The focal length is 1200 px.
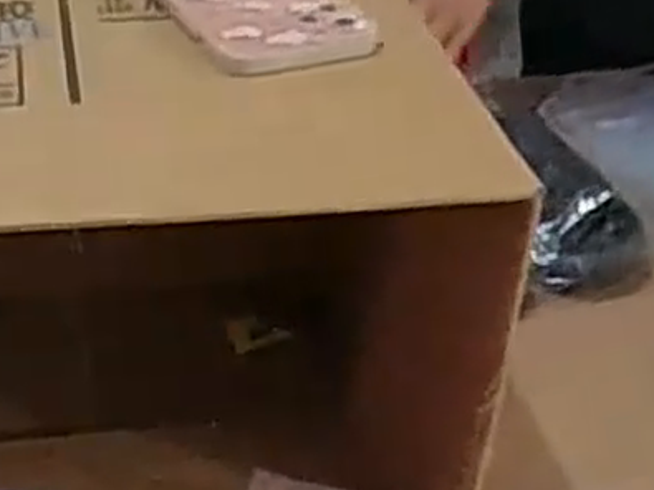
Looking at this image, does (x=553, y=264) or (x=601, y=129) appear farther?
(x=601, y=129)

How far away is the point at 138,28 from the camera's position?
0.59 meters

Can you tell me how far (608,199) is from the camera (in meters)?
0.89

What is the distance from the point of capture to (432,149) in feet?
1.71

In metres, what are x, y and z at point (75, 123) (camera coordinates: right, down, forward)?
(-0.110, -0.053, 0.521)

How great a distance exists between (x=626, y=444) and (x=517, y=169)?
1.098 ft

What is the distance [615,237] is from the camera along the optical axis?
88.3 cm

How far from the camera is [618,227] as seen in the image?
0.89 meters

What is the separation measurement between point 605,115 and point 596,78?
0.05 meters

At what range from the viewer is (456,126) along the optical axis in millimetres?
526

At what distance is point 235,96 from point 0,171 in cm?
11.3

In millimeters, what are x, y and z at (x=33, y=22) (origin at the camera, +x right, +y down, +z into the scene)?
(-146, -111, 594)

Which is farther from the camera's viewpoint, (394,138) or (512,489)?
(512,489)

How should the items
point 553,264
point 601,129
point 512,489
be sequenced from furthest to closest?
1. point 601,129
2. point 553,264
3. point 512,489

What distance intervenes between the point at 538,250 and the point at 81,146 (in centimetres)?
43.4

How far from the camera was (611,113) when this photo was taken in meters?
1.12

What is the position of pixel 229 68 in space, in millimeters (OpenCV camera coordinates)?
(-45, -82, 557)

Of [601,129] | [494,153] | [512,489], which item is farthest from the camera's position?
[601,129]

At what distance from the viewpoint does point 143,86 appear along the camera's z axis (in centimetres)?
54.3

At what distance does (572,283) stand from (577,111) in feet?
1.02

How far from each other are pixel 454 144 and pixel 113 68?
0.535 ft

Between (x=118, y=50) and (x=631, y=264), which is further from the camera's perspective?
(x=631, y=264)

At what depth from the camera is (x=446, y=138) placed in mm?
523
